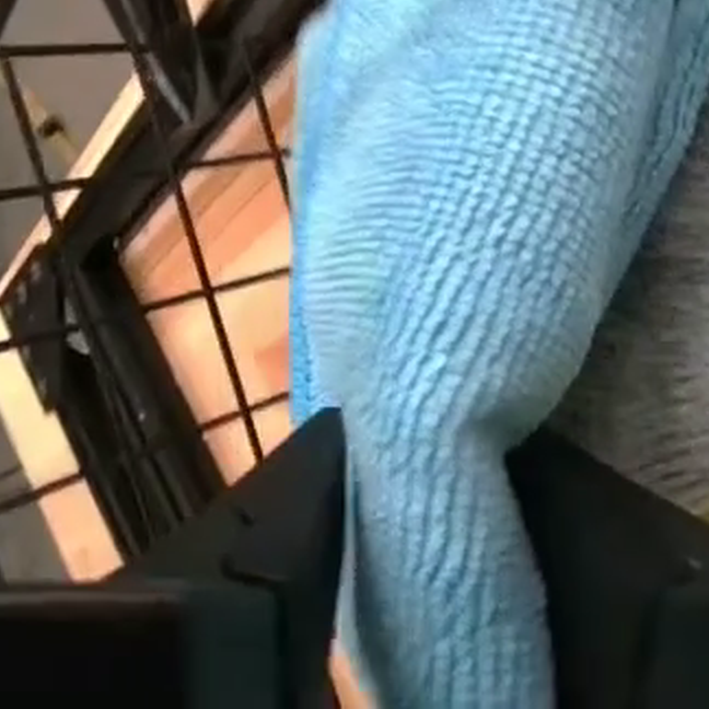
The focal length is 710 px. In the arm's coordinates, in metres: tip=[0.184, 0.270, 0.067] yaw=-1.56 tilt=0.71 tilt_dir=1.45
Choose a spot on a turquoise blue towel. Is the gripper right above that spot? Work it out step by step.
Turquoise blue towel: pixel (423, 513)
Going straight down, the gripper lands at: (612, 344)
Offset right in the image ≈ 0.018 m (as if seen from straight overhead; perspective puts the point's pixel left of the landing spot)
Offset up in the image ≈ 0.007 m (as if seen from straight overhead; perspective puts the point's pixel below the landing spot)
Image right, in the arm's axes = (cos(yaw), sin(yaw)) = (cos(-1.56), sin(-1.56)) = (0.011, -1.000)
Image up, in the arm's axes = (-sin(yaw), cos(yaw)) = (1.000, 0.011)
Move = offset right × image right + offset up × image up = 0.018 × (0.011, -1.000) + 0.007 × (1.000, 0.011) = (0.007, -0.018) m
Goal = tip + move = (0.184, 0.270) + (0.007, -0.018) = (0.191, 0.252) m
Length of the move = √(0.007² + (-0.018)²) = 0.019 m
Lined up (within 0.02 m)? 0.019 < 0.02, so yes
